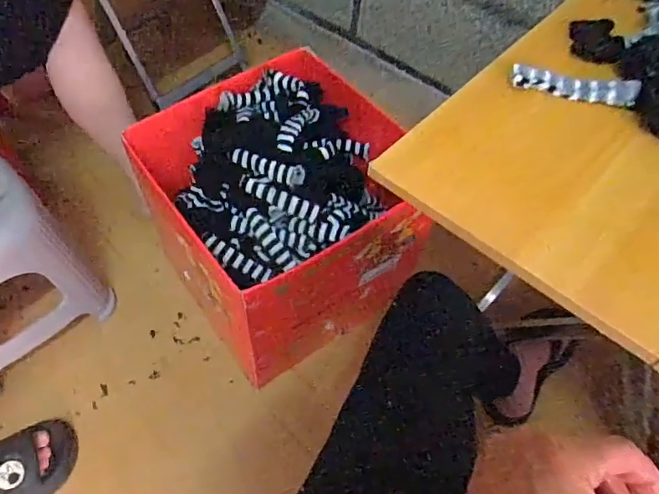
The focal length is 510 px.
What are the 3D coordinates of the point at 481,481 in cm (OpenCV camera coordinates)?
(8.3, 13.1, 30.5)

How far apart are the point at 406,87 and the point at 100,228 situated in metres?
0.87

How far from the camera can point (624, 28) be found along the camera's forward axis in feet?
2.37

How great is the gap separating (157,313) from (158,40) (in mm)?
721

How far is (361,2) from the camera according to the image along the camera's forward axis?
132.2cm

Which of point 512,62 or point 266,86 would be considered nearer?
point 512,62

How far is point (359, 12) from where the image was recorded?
1348 mm

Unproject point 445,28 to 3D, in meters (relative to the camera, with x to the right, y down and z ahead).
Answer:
(0.258, -0.503, 1.220)

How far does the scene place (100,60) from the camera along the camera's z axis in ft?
3.11

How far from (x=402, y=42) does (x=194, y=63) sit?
54.4 cm

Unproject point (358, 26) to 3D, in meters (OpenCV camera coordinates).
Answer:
(0.069, -0.585, 1.371)

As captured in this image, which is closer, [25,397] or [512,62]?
[512,62]

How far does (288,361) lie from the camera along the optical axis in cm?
90.3

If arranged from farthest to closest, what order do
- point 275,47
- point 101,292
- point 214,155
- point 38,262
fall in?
point 275,47, point 101,292, point 38,262, point 214,155

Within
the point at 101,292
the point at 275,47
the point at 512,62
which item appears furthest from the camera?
the point at 275,47

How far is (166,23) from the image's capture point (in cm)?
125.8

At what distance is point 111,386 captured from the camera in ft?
2.99

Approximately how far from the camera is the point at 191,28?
130.2cm

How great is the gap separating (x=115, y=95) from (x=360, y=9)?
2.264 feet

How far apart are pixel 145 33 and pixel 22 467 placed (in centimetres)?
101.1

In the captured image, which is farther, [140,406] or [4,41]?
[4,41]

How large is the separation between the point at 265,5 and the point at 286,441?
1.25 meters

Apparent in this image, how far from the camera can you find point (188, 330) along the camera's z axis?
1.00m
